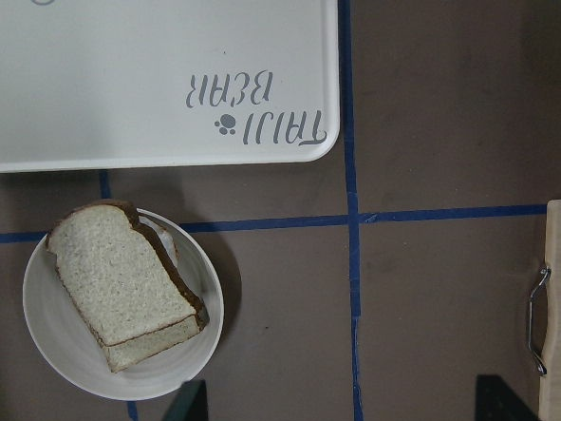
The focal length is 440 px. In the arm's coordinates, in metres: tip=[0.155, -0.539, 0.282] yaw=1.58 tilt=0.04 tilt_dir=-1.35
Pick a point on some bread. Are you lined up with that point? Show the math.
Bread: pixel (117, 271)
Spot straight below the gripper: (329, 257)
Gap right in the picture ≈ -0.202 m
Gap up in the picture ≈ -0.005 m
Picture right, in the arm's axes = (cos(yaw), sin(yaw)) = (cos(1.58), sin(1.58)) = (-0.009, 1.000)
Picture up, in the arm's axes = (-sin(yaw), cos(yaw)) = (-1.000, -0.009)
Move = gap right · picture right + gap up · picture up = -0.202 · (-0.009, 1.000) + (-0.005) · (-1.000, -0.009) = (0.007, -0.202) m
Goal = tip + move = (0.155, -0.539) + (0.007, -0.202) = (0.162, -0.741) m
Length of the move = √(0.007² + (-0.202)²) = 0.202 m
Lined up (within 0.02 m)? 0.202 ≥ 0.02, so no
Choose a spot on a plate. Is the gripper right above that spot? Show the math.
Plate: pixel (60, 333)
Spot straight below the gripper: (329, 257)
Gap right in the picture ≈ -0.281 m
Gap up in the picture ≈ -0.075 m
Picture right, in the arm's axes = (cos(yaw), sin(yaw)) = (cos(1.58), sin(1.58)) = (-0.009, 1.000)
Picture up, in the arm's axes = (-sin(yaw), cos(yaw)) = (-1.000, -0.009)
Move = gap right · picture right + gap up · picture up = -0.281 · (-0.009, 1.000) + (-0.075) · (-1.000, -0.009) = (0.078, -0.280) m
Goal = tip + move = (0.155, -0.539) + (0.078, -0.280) = (0.233, -0.819) m
Length of the move = √(0.078² + (-0.280)²) = 0.291 m
Lined up (within 0.02 m)? 0.291 ≥ 0.02, so no
